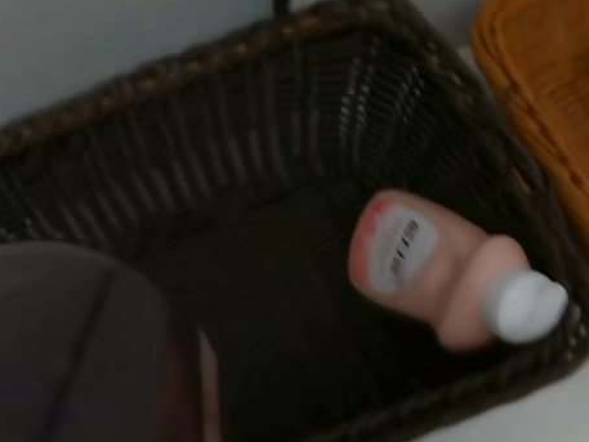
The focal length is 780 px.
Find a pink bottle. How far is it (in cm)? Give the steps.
Pixel: (427, 264)
Opposite edges: (433, 327), (478, 228)
Size in the image = √((478 - 433)² + (327 - 228)²) = 109 px
Actual size ≈ 4.6 cm
Distance = focal length × actual size / size in the image = 780 × 4.6 / 109 = 32.9 cm
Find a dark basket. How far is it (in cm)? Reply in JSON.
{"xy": [221, 168], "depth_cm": 41.6}
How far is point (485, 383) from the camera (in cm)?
30.1
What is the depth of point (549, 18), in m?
0.41
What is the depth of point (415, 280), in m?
0.35
